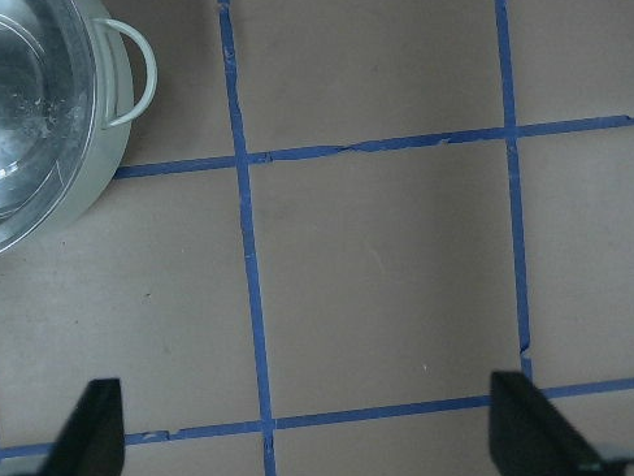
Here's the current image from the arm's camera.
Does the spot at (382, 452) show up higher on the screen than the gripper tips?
No.
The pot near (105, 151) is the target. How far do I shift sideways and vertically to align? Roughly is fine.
In the plane normal to the approach direction, the tool must move to align with the pot by 119 mm left and 46 mm up.
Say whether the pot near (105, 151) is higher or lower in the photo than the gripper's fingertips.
In the photo, the pot near (105, 151) appears higher than the gripper's fingertips.
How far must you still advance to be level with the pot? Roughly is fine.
Depth-wise, along the approach, the pot lies in front of the fingers by 267 mm.
